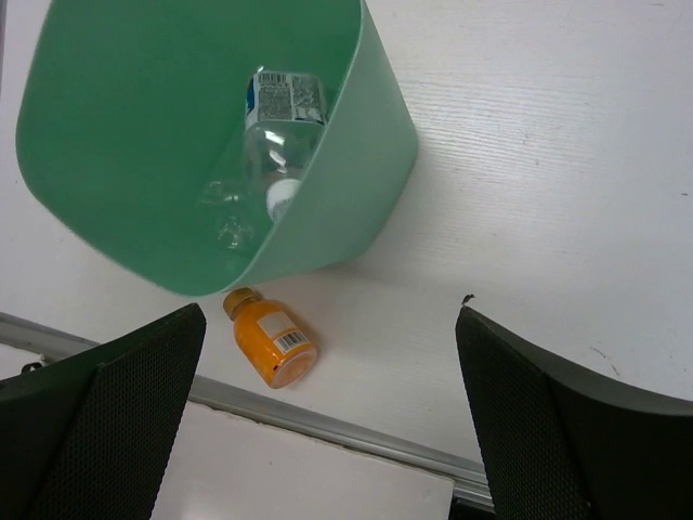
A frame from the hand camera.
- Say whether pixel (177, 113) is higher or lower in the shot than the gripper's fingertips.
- higher
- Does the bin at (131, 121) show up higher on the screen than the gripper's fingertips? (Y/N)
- Y
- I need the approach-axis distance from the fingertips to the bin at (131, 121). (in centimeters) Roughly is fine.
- approx. 22cm
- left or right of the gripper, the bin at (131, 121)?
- left
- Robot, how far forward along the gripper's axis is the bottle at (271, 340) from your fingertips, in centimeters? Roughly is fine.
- approx. 13cm
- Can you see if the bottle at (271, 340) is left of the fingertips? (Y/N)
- Y
